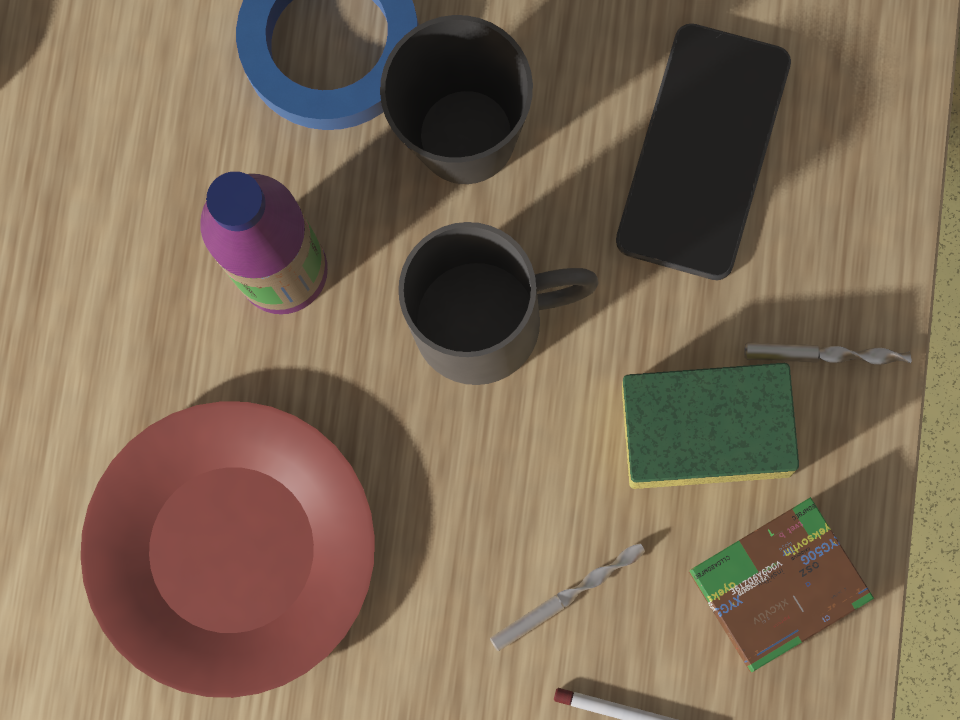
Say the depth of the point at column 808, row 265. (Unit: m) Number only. 1.27
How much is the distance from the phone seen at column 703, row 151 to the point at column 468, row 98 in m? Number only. 0.15
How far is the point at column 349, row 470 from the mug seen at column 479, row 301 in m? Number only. 0.13
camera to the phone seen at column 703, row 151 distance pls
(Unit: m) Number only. 1.28
